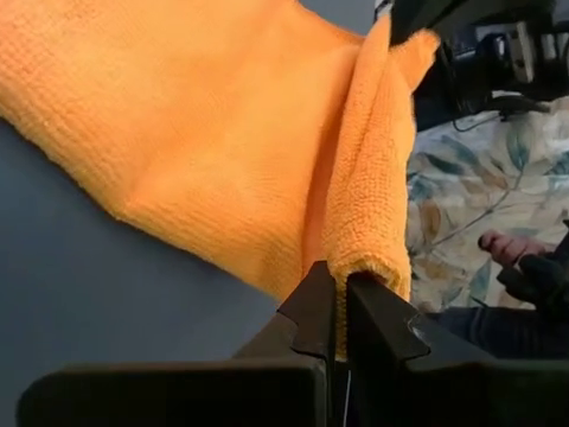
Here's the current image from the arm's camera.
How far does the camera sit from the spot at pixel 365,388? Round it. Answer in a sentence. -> The spot at pixel 365,388 is at a depth of 8 cm.
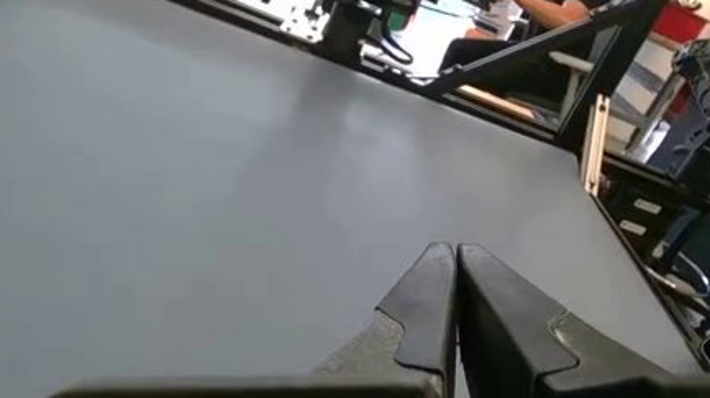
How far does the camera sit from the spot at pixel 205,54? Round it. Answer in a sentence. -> The spot at pixel 205,54 is at a depth of 61 cm.
